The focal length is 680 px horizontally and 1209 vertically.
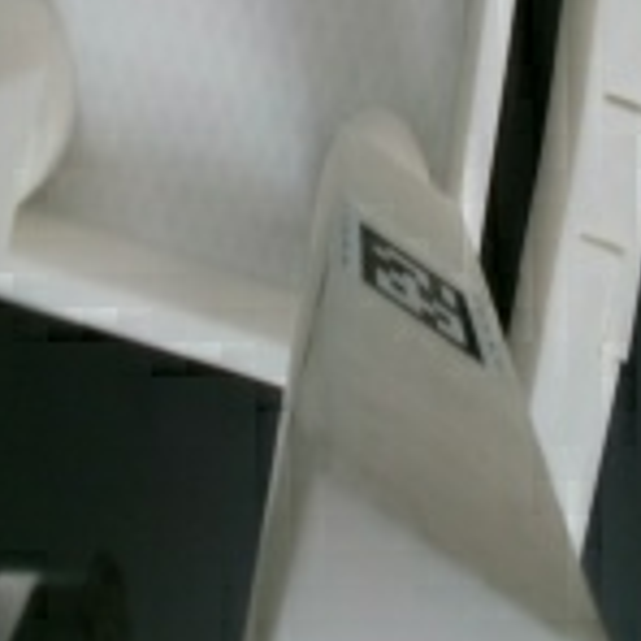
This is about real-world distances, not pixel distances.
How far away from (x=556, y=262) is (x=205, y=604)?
0.126 metres

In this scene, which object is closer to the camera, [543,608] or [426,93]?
[543,608]

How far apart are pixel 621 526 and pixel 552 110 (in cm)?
7.9

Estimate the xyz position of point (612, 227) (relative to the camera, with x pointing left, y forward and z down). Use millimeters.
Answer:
(-72, 165, -13)

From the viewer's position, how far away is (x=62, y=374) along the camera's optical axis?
214 millimetres

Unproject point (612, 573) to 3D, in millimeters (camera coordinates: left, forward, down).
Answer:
(-92, 213, 45)

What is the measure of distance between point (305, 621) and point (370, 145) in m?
0.112

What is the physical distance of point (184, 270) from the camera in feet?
0.635

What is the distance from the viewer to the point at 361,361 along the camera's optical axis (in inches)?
3.09

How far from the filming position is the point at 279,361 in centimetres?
17.7

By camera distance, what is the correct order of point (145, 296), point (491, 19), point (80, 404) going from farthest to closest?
point (80, 404)
point (145, 296)
point (491, 19)

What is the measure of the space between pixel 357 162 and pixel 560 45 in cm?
7.0

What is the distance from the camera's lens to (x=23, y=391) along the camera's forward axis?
0.216 m

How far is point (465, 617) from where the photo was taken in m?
0.061

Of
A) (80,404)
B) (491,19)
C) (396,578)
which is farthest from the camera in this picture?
(80,404)

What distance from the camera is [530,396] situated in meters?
0.177

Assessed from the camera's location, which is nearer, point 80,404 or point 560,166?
point 560,166

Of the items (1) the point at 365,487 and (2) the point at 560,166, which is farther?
(2) the point at 560,166

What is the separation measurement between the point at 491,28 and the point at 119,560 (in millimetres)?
147

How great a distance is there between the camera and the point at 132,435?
0.708 ft

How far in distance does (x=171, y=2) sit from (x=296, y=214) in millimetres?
47

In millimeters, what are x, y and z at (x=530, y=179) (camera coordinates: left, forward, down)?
(-60, 192, -23)

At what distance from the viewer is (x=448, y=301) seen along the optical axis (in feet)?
0.366
